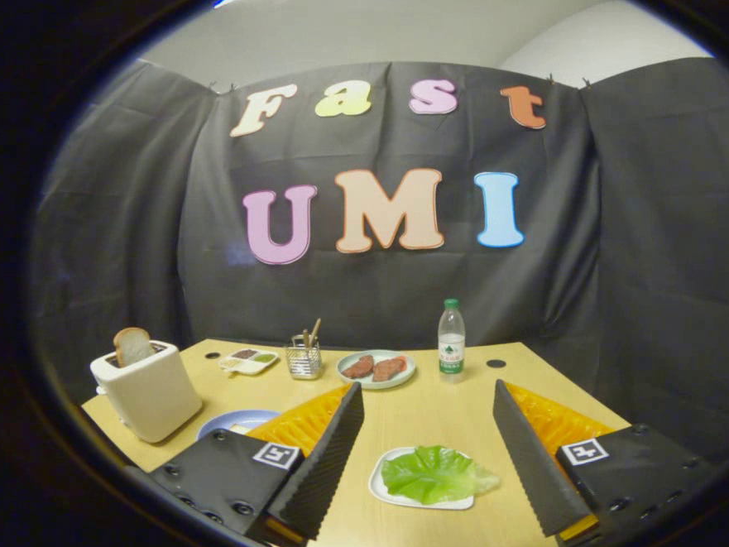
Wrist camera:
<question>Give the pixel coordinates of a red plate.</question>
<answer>red plate not visible</answer>
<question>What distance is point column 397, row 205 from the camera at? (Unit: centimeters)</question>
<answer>roughly 92.8 cm</answer>
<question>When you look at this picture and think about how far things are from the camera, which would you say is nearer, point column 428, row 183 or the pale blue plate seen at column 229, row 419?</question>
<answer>the pale blue plate seen at column 229, row 419</answer>
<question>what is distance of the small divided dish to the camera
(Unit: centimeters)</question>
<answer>roughly 75.4 cm</answer>
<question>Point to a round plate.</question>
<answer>column 375, row 368</answer>
